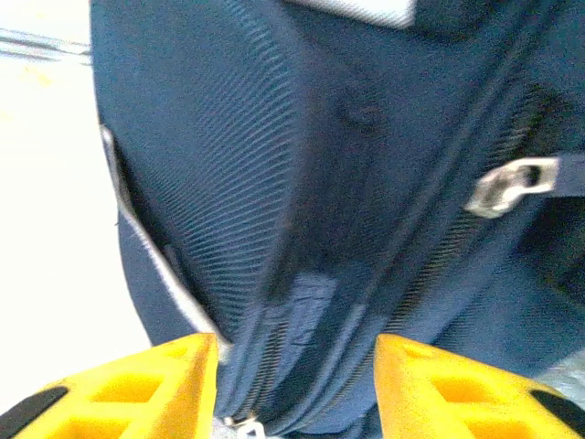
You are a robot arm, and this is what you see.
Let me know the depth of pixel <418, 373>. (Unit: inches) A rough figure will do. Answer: 3
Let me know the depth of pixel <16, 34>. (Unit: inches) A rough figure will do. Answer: 22
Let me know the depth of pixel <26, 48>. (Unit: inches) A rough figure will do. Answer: 23
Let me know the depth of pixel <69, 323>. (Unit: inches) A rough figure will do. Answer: 24
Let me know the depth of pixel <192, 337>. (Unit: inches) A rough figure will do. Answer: 3
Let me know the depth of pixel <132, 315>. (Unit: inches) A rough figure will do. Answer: 26
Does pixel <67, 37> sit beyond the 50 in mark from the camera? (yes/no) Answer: No
